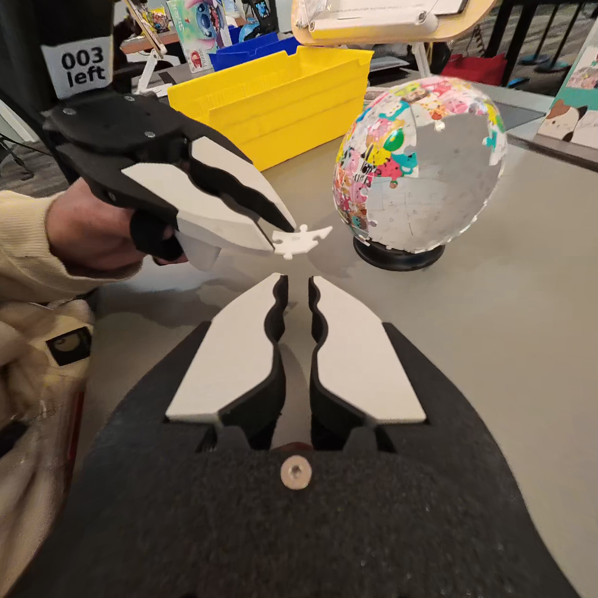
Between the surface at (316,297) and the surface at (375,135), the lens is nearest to the surface at (316,297).
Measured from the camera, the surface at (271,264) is 27.6 cm away.
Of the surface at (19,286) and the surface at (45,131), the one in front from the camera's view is the surface at (45,131).
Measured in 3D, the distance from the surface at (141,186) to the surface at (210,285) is 14.0 cm.
